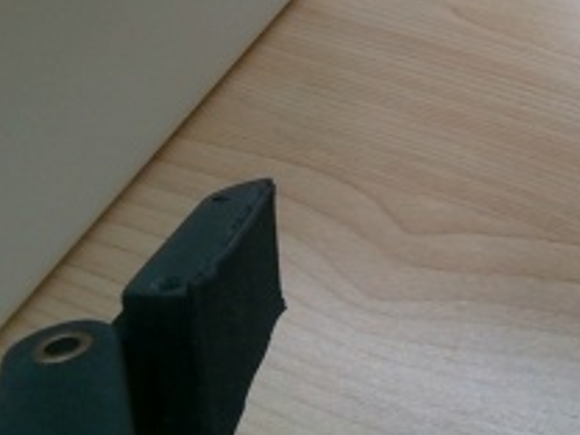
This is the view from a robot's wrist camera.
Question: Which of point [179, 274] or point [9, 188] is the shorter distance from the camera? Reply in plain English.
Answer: Point [179, 274] and point [9, 188] differ in depth, and the closer of them is point [179, 274].

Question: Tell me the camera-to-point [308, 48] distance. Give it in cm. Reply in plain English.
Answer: The distance between the lens and point [308, 48] is 24.3 centimeters.

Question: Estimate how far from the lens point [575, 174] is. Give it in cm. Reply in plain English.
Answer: The camera sees point [575, 174] at a depth of 19.0 centimeters.

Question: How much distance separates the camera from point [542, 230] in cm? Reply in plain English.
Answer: Measured from the camera, point [542, 230] is 18.1 centimeters away.

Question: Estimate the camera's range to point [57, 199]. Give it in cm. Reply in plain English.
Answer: Point [57, 199] has a depth from the camera of 18.5 centimeters.

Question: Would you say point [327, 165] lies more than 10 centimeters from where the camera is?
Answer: yes

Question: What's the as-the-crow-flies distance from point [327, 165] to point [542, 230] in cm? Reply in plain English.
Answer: The real-world distance between point [327, 165] and point [542, 230] is approximately 7.5 centimeters.

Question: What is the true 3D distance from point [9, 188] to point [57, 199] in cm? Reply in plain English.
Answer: The straight-line distance between point [9, 188] and point [57, 199] is 1.9 centimeters.

